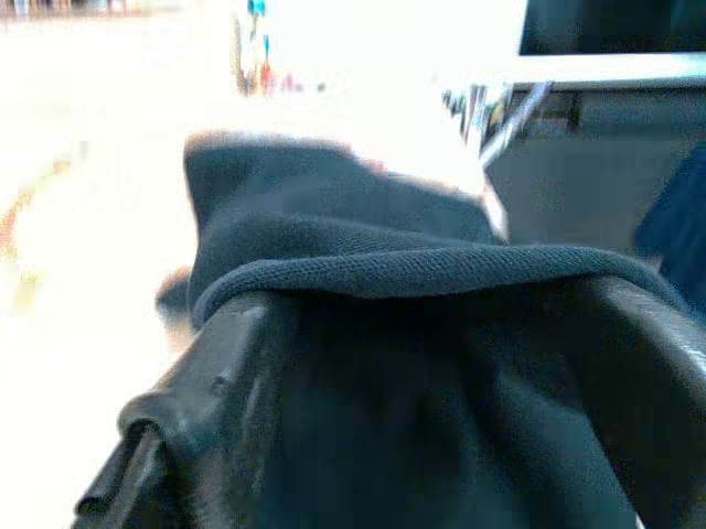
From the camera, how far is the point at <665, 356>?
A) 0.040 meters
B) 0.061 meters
B
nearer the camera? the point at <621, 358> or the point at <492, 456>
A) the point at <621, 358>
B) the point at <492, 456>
A
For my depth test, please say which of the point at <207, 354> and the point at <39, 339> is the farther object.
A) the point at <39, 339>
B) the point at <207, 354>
A
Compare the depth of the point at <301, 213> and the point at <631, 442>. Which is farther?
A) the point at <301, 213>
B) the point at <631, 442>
A
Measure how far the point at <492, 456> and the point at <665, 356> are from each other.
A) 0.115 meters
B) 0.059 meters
B
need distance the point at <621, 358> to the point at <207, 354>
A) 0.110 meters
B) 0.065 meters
B
